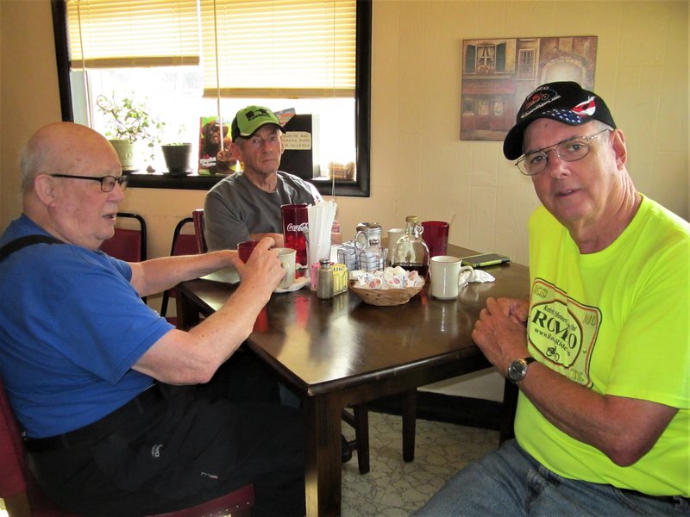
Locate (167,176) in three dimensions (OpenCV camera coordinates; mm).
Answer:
(-1044, -485, 3229)

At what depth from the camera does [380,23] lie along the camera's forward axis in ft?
8.61

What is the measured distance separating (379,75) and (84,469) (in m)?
2.14

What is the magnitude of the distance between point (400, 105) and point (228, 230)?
43.0 inches

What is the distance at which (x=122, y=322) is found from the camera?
1.11m

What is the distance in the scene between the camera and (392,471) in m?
2.28

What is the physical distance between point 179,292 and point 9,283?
70cm

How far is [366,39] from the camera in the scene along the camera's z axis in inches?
105

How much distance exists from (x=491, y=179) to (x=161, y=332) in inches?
74.2

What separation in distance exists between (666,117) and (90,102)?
319 cm

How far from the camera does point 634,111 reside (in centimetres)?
236

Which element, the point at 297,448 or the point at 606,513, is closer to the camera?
the point at 606,513

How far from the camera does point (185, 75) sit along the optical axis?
319 cm

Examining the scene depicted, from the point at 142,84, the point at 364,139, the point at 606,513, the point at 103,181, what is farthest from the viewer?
the point at 142,84

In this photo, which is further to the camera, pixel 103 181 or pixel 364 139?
pixel 364 139

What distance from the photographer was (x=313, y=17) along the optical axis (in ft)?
9.20

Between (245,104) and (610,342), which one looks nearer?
(610,342)

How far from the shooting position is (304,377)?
106cm

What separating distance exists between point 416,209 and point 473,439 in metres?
1.12

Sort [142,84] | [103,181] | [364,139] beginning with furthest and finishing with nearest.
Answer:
[142,84] > [364,139] > [103,181]

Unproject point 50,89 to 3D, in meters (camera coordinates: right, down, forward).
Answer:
(-1.82, -1.05, 3.38)

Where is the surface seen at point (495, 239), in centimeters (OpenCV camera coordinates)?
(73, -9, 265)

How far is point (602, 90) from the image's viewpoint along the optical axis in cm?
237
